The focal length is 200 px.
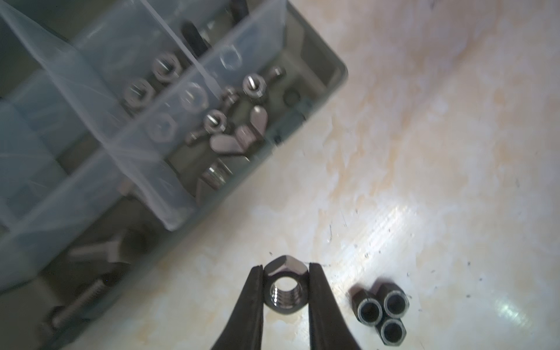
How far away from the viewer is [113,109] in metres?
0.157

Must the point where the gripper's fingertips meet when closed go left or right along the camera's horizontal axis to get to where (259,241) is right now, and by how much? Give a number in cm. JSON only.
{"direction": "left", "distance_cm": 2.0}

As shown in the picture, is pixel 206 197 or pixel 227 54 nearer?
pixel 227 54

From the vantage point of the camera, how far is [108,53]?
14.0cm

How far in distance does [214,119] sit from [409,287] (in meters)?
0.216

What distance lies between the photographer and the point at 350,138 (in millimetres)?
178

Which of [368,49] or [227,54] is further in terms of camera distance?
[368,49]

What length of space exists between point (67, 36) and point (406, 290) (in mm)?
360

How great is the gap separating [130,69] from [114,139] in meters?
0.077

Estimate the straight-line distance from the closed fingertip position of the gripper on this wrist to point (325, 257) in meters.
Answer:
0.090

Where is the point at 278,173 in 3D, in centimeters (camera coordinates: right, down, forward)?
(-0.4, 0.5, 17.6)

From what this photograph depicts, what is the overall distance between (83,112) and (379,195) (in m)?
0.224

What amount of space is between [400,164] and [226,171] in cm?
15.3

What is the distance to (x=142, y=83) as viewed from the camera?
0.168 m

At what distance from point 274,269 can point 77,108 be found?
148mm

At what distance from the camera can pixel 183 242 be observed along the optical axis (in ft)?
0.565

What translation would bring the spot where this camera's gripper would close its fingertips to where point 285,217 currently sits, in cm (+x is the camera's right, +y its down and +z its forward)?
(0.4, -0.9, 8.0)

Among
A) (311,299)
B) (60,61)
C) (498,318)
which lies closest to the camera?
(311,299)

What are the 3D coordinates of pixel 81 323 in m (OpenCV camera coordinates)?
(-0.129, 0.094, 0.125)

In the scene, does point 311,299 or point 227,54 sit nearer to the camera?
point 311,299

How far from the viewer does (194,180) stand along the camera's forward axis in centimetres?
17.1

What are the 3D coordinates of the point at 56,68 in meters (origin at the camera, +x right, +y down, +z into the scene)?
(-0.144, -0.058, 0.124)

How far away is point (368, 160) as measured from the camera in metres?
0.177

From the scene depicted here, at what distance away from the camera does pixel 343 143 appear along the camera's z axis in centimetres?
17.8

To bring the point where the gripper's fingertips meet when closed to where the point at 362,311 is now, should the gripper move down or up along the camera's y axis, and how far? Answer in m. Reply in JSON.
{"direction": "down", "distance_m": 0.060}

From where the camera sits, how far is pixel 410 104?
180 mm

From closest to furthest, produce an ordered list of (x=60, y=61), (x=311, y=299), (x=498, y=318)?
1. (x=311, y=299)
2. (x=60, y=61)
3. (x=498, y=318)
